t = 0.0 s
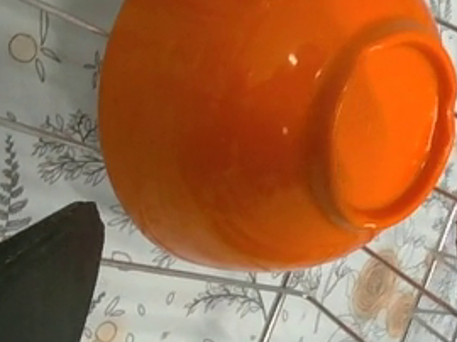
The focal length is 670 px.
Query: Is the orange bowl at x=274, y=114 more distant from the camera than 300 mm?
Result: no
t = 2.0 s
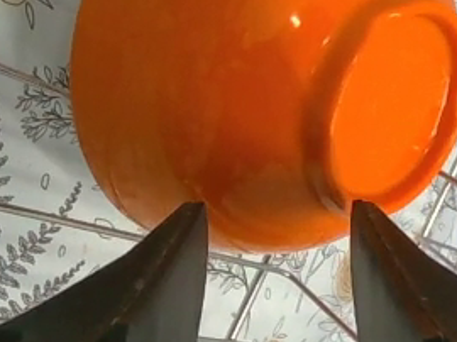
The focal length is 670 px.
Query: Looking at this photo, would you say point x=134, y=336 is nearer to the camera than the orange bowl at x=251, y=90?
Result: yes
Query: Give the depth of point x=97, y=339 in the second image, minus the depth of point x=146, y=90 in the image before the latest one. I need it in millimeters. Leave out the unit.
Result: -83
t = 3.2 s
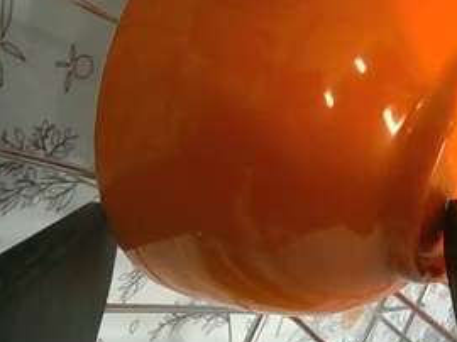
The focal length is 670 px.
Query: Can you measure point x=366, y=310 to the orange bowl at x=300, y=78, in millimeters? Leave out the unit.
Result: 284
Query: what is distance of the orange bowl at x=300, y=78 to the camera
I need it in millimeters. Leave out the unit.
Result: 107
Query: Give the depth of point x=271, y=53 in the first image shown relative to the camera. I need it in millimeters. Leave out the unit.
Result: 148
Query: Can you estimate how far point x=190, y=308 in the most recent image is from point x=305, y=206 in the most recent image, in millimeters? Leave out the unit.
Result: 132
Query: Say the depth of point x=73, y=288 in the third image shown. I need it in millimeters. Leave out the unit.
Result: 124
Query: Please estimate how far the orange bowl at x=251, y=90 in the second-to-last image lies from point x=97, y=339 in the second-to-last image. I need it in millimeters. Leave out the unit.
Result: 72
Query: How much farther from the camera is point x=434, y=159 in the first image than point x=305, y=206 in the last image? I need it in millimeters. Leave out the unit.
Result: 73
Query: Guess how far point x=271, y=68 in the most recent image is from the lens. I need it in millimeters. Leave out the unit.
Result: 107
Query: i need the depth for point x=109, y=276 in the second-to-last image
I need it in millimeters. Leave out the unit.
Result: 101
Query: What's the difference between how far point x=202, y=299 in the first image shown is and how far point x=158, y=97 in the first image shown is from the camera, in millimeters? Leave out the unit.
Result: 112
